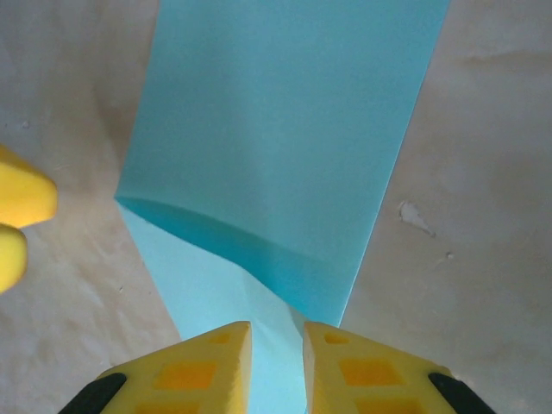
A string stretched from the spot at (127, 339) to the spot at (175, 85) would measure 11 cm.
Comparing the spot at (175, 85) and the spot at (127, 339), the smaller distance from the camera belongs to the spot at (175, 85).
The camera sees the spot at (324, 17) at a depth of 10 cm.
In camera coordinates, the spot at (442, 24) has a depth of 9 cm.
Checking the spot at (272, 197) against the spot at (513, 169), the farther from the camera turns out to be the spot at (272, 197).
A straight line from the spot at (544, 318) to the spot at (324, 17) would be 11 cm long.
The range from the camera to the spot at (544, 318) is 9 cm.
